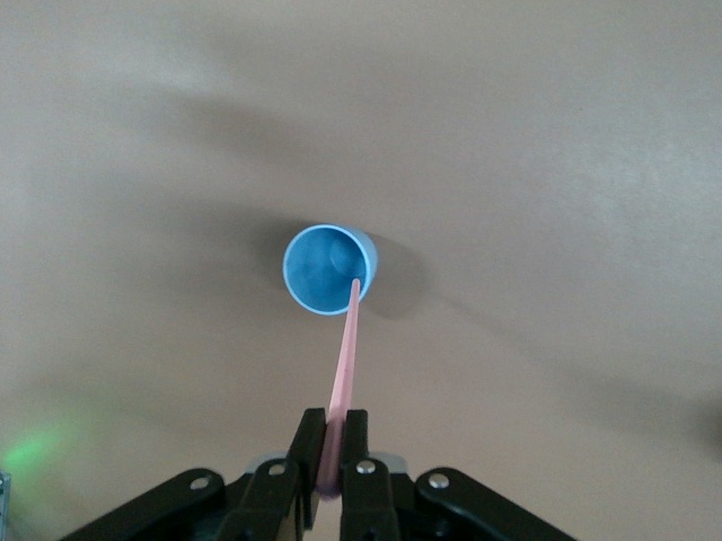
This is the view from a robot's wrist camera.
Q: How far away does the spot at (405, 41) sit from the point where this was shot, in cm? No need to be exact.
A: 43 cm.
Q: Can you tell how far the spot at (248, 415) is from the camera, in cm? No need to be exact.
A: 54 cm.
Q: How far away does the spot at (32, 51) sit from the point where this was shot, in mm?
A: 516 mm.
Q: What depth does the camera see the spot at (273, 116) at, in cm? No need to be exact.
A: 47 cm.
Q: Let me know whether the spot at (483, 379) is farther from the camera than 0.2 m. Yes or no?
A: Yes.
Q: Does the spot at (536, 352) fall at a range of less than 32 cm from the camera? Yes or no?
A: No.
